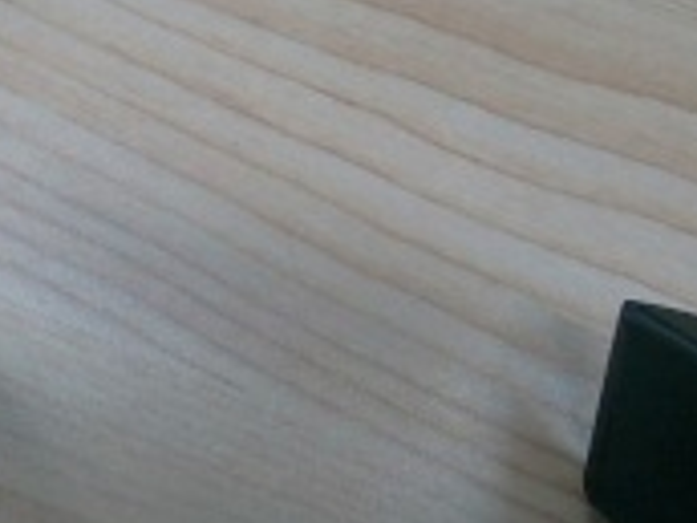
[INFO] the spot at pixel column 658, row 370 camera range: 3 in
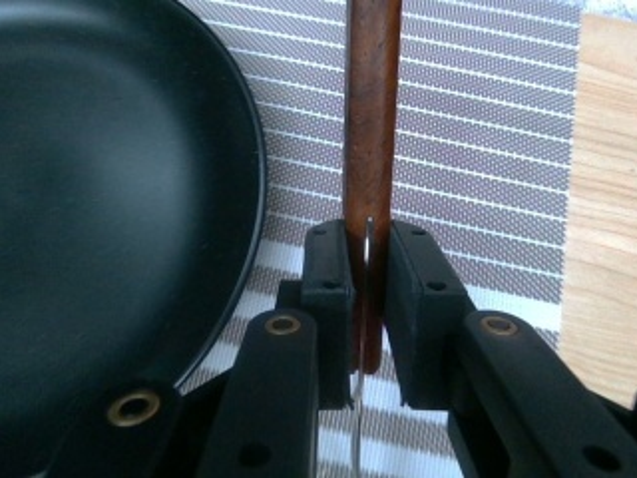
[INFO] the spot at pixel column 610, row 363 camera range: 7 in
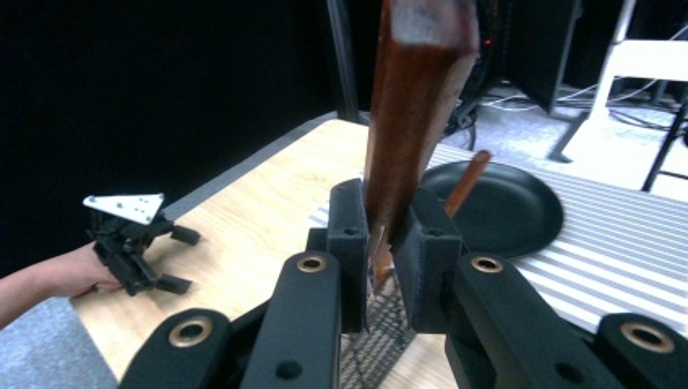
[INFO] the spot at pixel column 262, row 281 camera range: 19 in
